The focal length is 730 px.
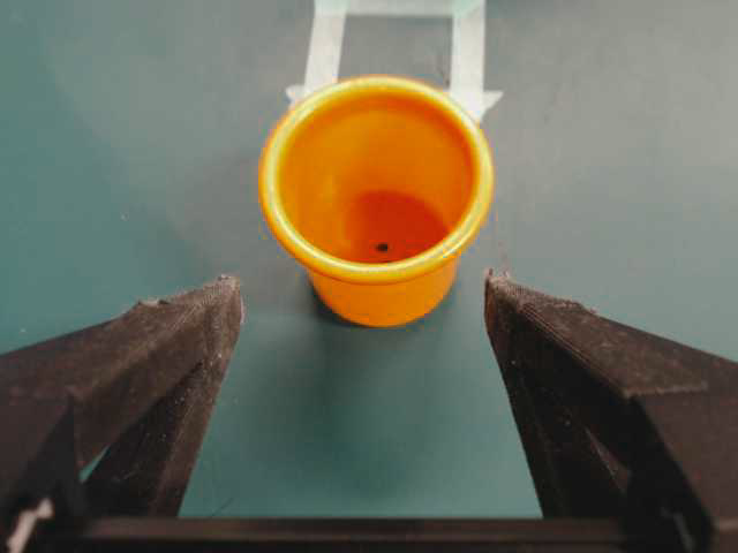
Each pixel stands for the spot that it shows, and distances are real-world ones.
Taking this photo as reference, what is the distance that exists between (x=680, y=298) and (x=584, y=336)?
0.442 feet

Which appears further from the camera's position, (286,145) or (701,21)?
(701,21)

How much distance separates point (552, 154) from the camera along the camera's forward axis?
24.7 centimetres

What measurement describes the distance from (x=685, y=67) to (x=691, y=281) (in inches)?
3.20

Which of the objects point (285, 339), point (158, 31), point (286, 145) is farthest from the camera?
point (158, 31)

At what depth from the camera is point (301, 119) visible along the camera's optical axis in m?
0.193

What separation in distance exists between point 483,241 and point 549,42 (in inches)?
3.27

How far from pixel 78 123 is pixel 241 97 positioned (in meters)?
0.061

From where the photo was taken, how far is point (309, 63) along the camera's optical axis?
0.271 meters

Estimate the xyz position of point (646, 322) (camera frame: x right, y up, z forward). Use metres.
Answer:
(0.088, -0.015, 0.222)

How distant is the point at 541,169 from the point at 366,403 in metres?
0.097

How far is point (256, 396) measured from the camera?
22.3 cm

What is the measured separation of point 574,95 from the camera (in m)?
0.255

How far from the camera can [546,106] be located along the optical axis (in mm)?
254

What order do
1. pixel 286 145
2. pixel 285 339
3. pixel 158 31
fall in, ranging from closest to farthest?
pixel 286 145
pixel 285 339
pixel 158 31

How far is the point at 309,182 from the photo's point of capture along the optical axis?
208 mm

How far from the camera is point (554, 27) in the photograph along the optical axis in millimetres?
267

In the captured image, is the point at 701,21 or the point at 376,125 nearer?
the point at 376,125

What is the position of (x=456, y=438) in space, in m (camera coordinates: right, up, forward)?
(0.029, -0.049, 0.213)

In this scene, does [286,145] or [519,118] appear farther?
[519,118]

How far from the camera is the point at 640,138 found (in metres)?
0.247

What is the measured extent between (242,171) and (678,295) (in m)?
0.148

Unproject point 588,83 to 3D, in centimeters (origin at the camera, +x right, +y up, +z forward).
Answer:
(8.1, 6.6, 25.6)
